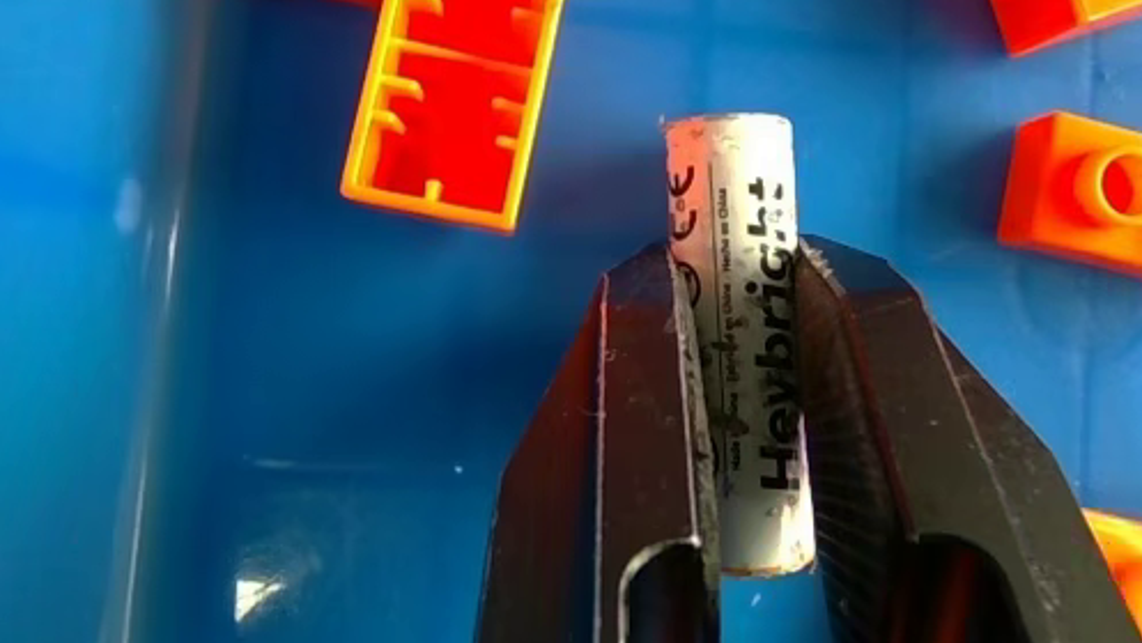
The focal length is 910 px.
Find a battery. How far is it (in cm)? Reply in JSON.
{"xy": [734, 329], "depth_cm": 9.3}
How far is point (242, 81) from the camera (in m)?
0.109
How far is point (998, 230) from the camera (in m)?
0.123
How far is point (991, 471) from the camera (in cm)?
6.4
